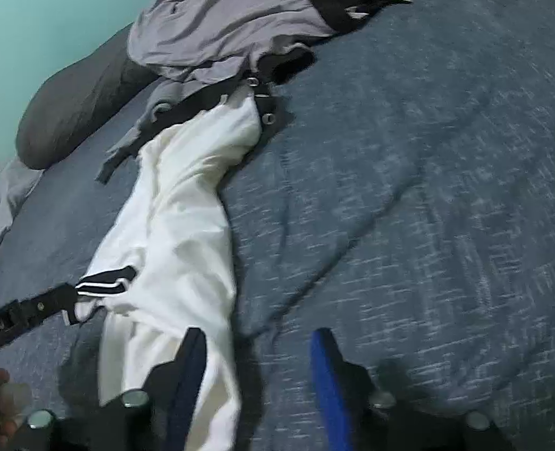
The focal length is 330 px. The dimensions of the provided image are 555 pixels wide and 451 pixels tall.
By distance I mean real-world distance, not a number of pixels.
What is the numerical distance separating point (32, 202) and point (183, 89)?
2.379 feet

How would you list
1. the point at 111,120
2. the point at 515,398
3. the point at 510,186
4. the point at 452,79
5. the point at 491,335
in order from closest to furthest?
the point at 515,398, the point at 491,335, the point at 510,186, the point at 452,79, the point at 111,120

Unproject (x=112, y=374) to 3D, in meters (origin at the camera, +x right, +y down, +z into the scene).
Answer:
(-0.137, 0.123, 0.229)

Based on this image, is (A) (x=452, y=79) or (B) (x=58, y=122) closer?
(A) (x=452, y=79)

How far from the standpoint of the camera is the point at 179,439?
0.070m

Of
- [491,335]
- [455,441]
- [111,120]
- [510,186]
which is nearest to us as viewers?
[455,441]

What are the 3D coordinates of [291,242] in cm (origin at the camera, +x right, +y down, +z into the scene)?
(1.0, 1.2, 22.9)

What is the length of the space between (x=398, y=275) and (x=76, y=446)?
167 mm

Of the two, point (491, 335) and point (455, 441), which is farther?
point (491, 335)

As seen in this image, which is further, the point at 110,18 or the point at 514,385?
the point at 110,18

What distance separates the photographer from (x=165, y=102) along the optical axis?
1.615 feet

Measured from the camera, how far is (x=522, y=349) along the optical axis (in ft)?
0.371

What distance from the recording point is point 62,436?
57 millimetres

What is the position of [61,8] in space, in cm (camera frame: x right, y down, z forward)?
(-72.7, -79.2, 77.0)

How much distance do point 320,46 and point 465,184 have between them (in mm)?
336

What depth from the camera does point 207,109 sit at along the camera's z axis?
14.71 inches

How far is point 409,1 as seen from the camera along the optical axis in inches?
15.39

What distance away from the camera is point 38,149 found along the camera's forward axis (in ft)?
2.784

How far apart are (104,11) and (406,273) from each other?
1179 mm

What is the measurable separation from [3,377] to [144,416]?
0.224m

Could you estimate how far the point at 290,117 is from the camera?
332 millimetres

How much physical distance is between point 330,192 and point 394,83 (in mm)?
141

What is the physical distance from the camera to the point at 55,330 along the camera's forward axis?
0.344 meters
